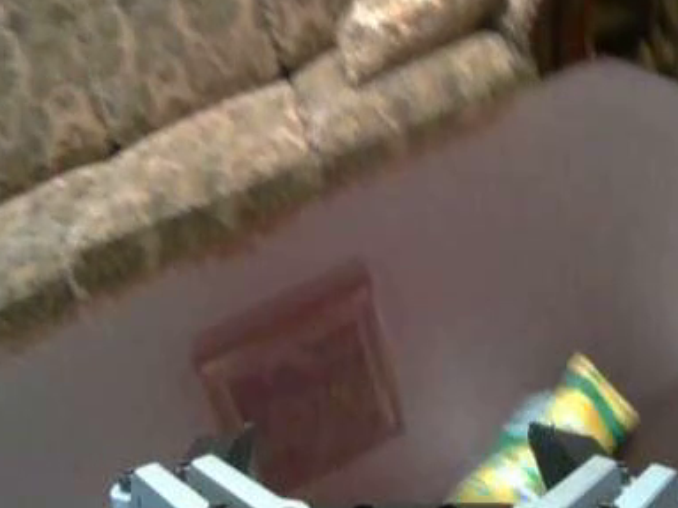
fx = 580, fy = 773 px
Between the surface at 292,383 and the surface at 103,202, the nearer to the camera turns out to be the surface at 292,383.
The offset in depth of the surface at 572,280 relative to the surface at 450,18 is -3 ft.
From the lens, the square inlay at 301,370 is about 2 ft away.
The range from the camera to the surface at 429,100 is 4 ft.
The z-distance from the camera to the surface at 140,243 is 4 ft.
